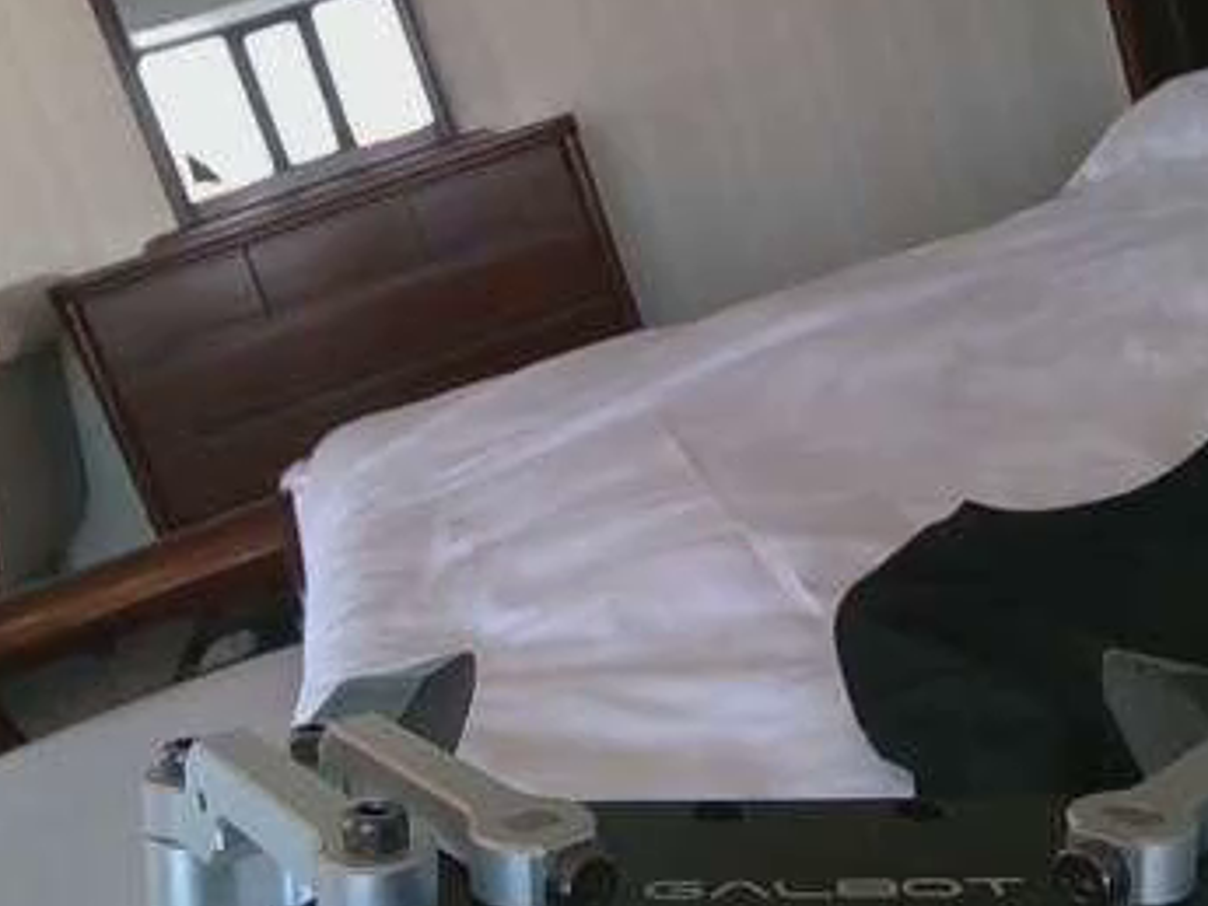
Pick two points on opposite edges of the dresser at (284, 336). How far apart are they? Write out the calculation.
Actual span ≈ 112.8 cm
Opposite edges: (111, 412), (596, 200)
Apparent span = √((596 - 111)² + (412 - 200)²) = 529 px
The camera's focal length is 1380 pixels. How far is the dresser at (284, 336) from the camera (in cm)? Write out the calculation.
Distance = focal length × actual span / apparent span = 1380 × 112.8 / 529 = 294.3 cm
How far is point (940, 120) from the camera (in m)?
3.729
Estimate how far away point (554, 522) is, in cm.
101.8
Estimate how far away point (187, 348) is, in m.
2.931
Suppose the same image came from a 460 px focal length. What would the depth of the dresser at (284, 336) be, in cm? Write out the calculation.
Distance = focal length × actual span / apparent span = 460 × 112.8 / 529 = 98.1 cm
